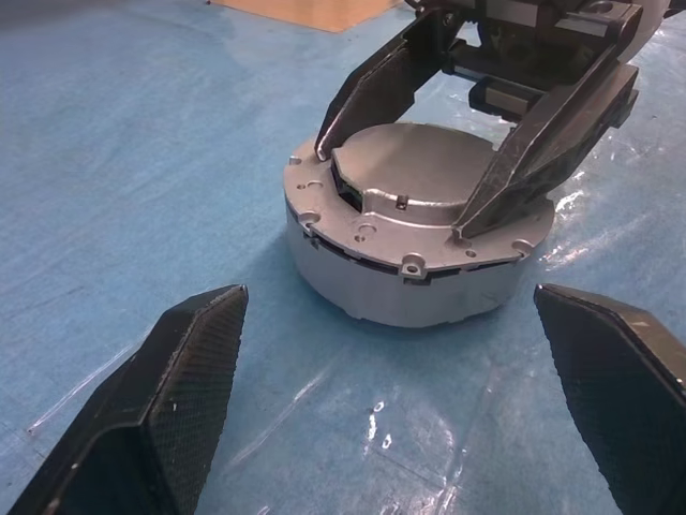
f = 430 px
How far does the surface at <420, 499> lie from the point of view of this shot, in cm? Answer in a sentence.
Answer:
The camera is separated from the surface at <420, 499> by 11.2 cm.
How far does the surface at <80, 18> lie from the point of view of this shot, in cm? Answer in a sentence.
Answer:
The camera is separated from the surface at <80, 18> by 37.5 cm.
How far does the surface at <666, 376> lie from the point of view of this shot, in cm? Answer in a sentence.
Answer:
The camera is separated from the surface at <666, 376> by 6.2 cm.
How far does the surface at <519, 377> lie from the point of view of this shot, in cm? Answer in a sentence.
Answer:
The camera is separated from the surface at <519, 377> by 14.0 cm.
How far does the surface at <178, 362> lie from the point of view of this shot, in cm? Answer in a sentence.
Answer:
The camera is separated from the surface at <178, 362> by 6.7 cm.
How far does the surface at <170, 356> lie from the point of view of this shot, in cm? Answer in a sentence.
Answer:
The camera is separated from the surface at <170, 356> by 6.8 cm.
